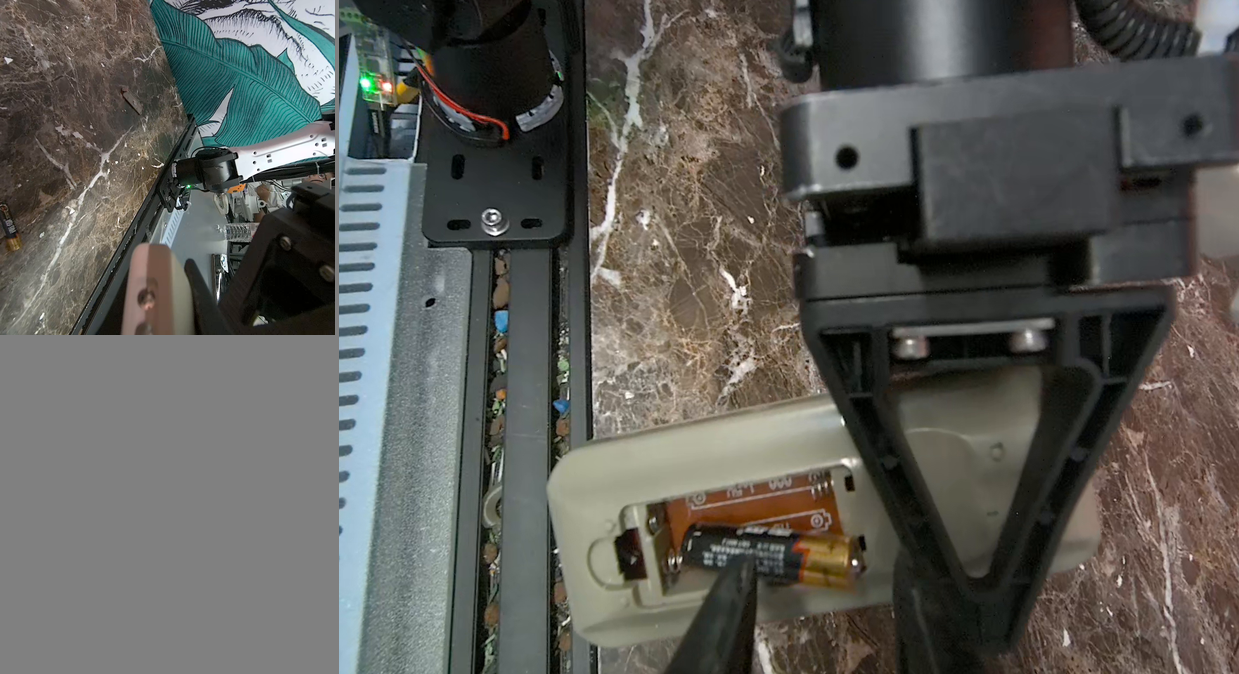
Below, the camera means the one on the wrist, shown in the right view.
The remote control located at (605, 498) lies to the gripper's left.
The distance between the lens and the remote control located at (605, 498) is 5 inches.
